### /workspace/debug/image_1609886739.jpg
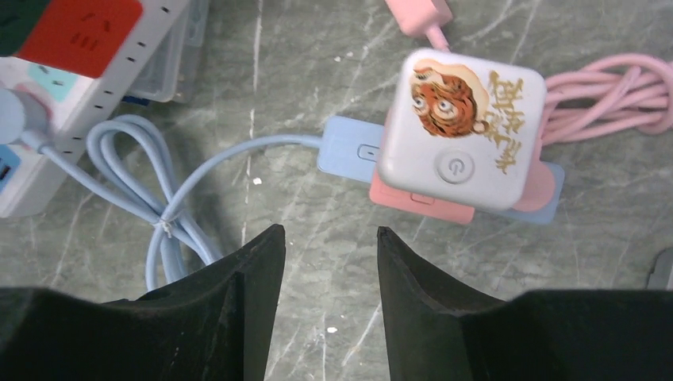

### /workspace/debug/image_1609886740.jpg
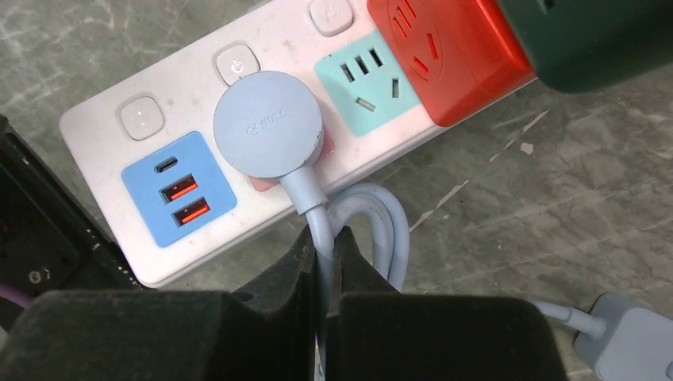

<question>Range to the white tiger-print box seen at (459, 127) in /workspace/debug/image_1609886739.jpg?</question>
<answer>~13.1 centimetres.</answer>
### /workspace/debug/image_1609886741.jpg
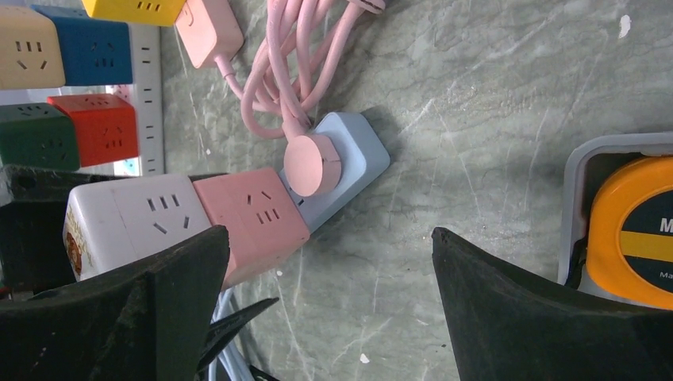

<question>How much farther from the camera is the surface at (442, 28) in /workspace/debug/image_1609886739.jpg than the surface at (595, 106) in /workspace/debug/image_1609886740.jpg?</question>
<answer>8.0 centimetres.</answer>
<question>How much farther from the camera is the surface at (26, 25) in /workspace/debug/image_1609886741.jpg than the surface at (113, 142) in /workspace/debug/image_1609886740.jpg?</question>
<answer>13.7 centimetres.</answer>
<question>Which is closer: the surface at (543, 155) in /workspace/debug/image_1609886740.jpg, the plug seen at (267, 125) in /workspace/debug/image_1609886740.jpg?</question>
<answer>The plug seen at (267, 125) in /workspace/debug/image_1609886740.jpg.</answer>
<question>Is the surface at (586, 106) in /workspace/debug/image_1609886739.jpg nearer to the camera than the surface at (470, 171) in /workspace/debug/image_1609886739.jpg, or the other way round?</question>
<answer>The surface at (470, 171) in /workspace/debug/image_1609886739.jpg.</answer>
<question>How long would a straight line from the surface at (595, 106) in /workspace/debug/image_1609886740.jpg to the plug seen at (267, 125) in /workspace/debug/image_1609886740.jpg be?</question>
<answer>~18.3 centimetres.</answer>
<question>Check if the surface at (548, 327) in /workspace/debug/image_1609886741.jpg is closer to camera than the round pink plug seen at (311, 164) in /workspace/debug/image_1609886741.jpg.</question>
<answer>Yes.</answer>
